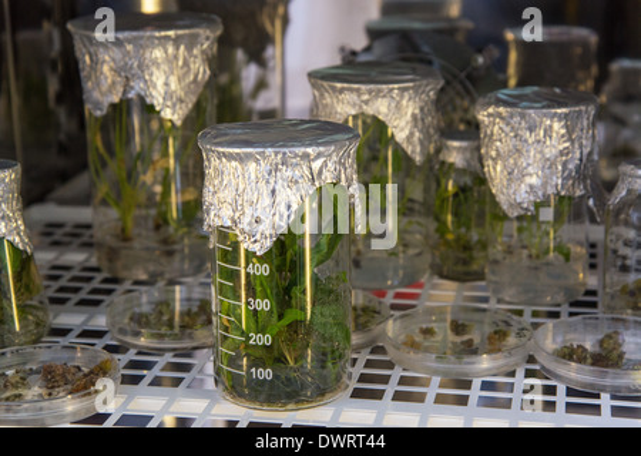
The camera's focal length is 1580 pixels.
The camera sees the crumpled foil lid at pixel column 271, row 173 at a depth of 857 mm.
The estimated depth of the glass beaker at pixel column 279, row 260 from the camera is 881 mm.
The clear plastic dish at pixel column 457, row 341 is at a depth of 985 mm.
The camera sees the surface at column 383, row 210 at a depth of 1089 mm.
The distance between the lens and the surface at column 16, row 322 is 982 mm.
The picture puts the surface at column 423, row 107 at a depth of 1059 mm.
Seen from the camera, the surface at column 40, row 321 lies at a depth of 998 mm.
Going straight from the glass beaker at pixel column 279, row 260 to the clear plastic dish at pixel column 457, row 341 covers 159 mm.
